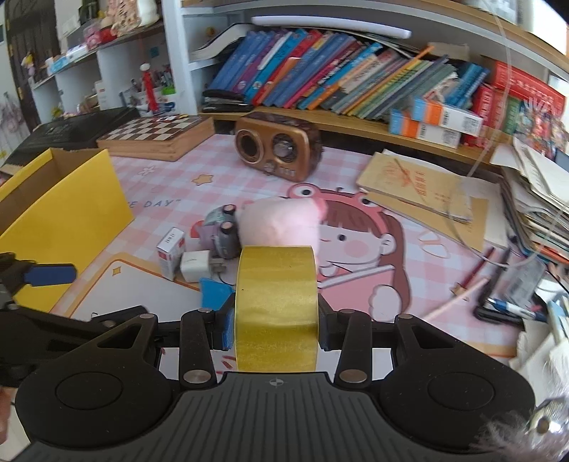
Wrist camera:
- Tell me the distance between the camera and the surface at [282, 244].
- Approximately 22.2cm.
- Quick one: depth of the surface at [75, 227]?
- It's about 26.3cm away.
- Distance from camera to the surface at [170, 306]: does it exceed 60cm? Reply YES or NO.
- NO
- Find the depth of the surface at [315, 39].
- Looks like 43.2cm.
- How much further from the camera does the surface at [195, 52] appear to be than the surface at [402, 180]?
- The surface at [195, 52] is farther by 10.5cm.
